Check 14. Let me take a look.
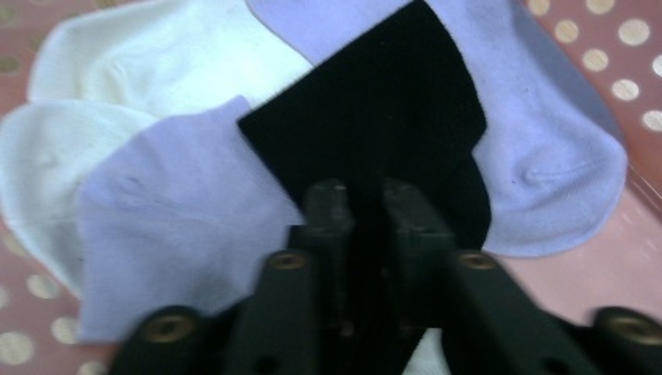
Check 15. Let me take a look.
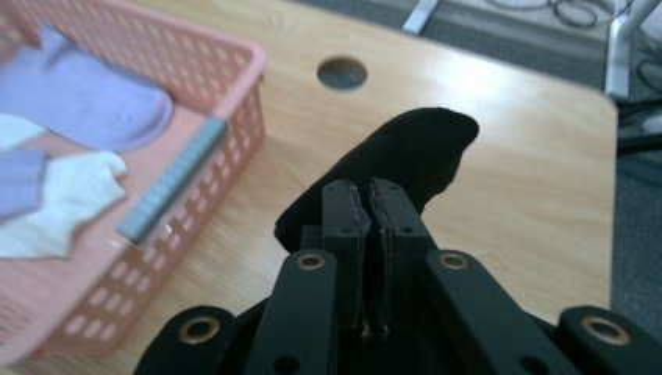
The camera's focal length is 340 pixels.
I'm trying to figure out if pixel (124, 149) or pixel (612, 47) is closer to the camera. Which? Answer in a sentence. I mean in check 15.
It's pixel (124, 149).
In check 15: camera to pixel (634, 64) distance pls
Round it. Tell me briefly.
Maybe 1.28 metres.
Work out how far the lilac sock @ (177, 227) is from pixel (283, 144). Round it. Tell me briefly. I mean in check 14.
roughly 0.05 metres
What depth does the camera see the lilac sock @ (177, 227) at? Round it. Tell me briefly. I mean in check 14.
0.12 metres or so.
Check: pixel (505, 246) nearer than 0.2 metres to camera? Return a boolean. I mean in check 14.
True
